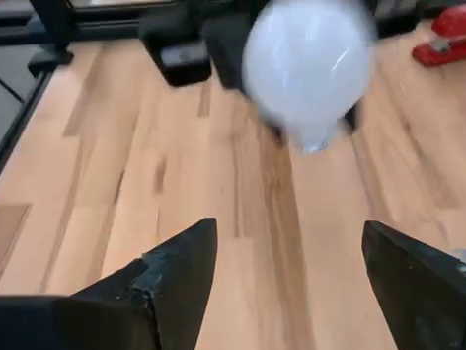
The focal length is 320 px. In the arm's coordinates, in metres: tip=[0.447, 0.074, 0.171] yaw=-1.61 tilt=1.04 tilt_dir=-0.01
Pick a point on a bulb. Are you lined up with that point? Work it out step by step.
Bulb: pixel (307, 59)
Spot straight below the gripper: (285, 340)
Error right in the picture ~ 0.009 m
Error up in the picture ~ 0.061 m
Picture right, in the arm's axes = (cos(yaw), sin(yaw)) = (cos(-1.61), sin(-1.61)) = (-0.039, -0.999)
Picture up, in the arm's axes = (-sin(yaw), cos(yaw)) = (0.999, -0.039)
Move = error right * picture right + error up * picture up = 0.009 * (-0.039, -0.999) + 0.061 * (0.999, -0.039) = (0.061, -0.011) m
Goal = tip + move = (0.447, 0.074) + (0.061, -0.011) = (0.508, 0.063) m
Length of the move = sqrt(0.061**2 + (-0.011)**2) = 0.062 m
Lined up (within 0.02 m)? 0.062 >= 0.02, so no
